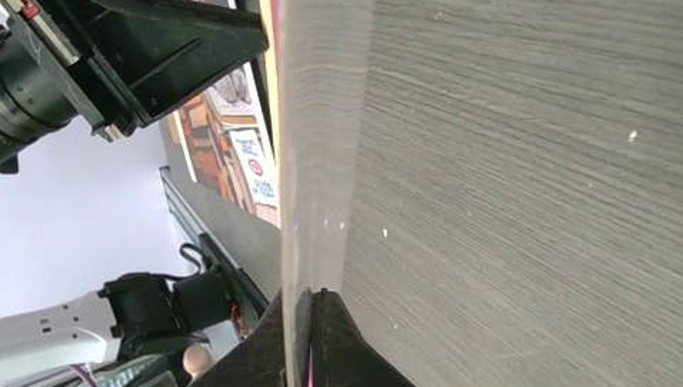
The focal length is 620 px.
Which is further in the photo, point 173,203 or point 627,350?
point 173,203

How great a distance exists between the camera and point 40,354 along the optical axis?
0.581m

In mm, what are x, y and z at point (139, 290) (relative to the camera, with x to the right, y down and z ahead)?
(-219, 105, 655)

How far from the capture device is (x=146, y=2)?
33.4 cm

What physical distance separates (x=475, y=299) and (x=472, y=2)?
0.420ft

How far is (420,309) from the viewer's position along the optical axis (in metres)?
0.327

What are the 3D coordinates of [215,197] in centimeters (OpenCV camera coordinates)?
(-13.6, 0.5, 65.7)

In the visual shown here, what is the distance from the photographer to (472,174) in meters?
0.253

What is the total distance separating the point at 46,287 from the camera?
931mm

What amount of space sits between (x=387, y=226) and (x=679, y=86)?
0.612 ft

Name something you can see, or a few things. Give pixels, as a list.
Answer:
- thin clear pane [330, 97]

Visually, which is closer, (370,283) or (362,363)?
(362,363)

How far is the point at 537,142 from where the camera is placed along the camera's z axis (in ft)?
0.705

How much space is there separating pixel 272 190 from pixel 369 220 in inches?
5.31

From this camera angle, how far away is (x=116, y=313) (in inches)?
24.93

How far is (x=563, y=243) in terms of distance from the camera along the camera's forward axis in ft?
0.714

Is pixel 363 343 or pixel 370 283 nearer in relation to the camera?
pixel 363 343

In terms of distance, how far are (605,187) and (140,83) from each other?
0.251 m
